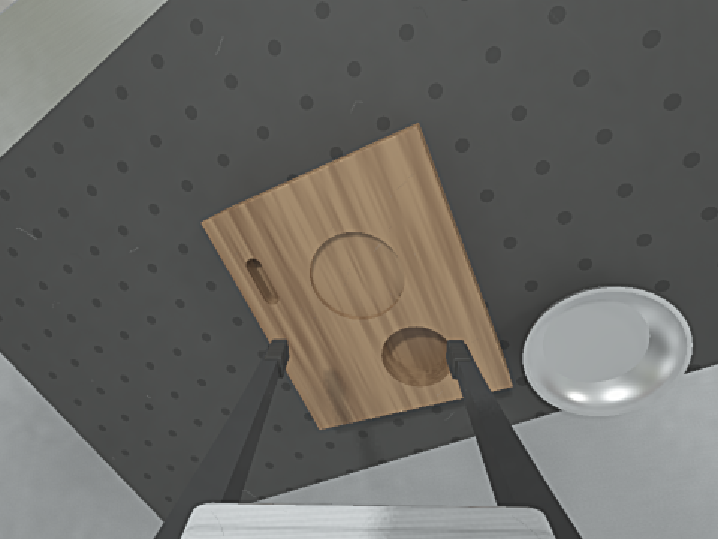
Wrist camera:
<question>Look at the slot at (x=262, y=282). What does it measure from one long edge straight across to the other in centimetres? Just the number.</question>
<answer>0.9</answer>
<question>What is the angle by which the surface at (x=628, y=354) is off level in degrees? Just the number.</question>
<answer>0</answer>
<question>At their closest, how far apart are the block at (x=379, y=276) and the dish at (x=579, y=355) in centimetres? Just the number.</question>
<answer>0.9</answer>
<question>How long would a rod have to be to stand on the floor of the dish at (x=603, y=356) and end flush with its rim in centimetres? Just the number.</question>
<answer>1.3</answer>
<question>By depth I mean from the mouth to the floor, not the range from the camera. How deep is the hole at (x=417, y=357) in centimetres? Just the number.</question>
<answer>1.8</answer>
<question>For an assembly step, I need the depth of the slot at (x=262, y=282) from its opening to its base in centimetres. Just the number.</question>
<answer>0.9</answer>
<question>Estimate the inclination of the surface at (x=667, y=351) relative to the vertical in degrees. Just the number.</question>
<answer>45</answer>
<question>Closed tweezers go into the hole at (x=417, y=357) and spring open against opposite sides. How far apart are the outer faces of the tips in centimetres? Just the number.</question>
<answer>3.9</answer>
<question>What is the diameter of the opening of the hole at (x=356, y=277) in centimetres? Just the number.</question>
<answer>5.0</answer>
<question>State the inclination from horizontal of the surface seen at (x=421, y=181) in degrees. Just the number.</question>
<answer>0</answer>
